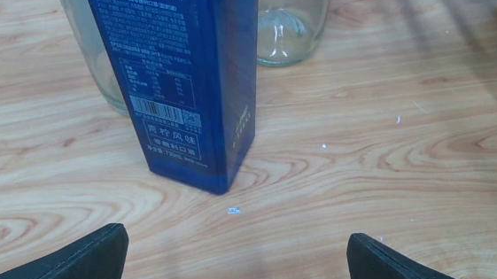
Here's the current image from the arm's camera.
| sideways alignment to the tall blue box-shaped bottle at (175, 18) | 2.5 cm to the left. |
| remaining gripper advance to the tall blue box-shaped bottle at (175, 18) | 6.7 cm. |
